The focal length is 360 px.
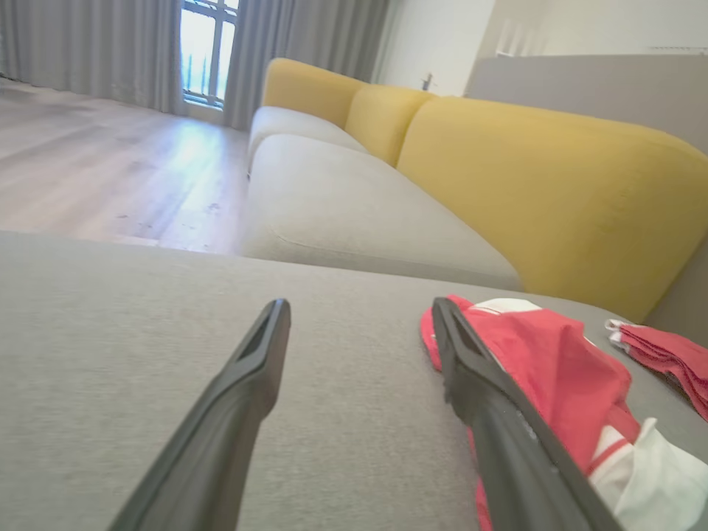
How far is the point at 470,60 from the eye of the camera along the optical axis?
1782mm

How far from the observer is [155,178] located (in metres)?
1.683

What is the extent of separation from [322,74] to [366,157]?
4.933 feet

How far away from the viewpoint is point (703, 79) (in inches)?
31.51

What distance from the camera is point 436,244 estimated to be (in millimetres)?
718

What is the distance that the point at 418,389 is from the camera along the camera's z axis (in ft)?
0.898

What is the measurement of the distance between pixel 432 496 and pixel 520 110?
1079 millimetres

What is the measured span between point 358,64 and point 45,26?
2530 mm

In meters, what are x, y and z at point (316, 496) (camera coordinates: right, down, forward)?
(-0.020, 0.123, 0.185)

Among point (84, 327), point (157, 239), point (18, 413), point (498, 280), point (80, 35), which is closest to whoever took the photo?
point (18, 413)

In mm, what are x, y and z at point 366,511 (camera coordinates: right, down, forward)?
(7, 131, 185)

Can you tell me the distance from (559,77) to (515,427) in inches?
59.57

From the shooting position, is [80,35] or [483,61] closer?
[483,61]

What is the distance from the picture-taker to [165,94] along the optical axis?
10.415 ft

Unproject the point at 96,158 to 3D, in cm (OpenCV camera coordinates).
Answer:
(-121.7, -50.4, 170.7)

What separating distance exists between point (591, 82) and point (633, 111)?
20.8cm

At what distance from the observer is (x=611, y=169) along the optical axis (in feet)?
2.211

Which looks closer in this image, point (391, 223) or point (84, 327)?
point (84, 327)

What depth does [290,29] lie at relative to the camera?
124.14 inches

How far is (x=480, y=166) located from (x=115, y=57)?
3349mm

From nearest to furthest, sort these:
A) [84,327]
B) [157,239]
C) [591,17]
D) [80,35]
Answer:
[84,327], [157,239], [591,17], [80,35]

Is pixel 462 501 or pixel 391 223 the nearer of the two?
pixel 462 501

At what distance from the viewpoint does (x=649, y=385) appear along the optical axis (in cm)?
38.4
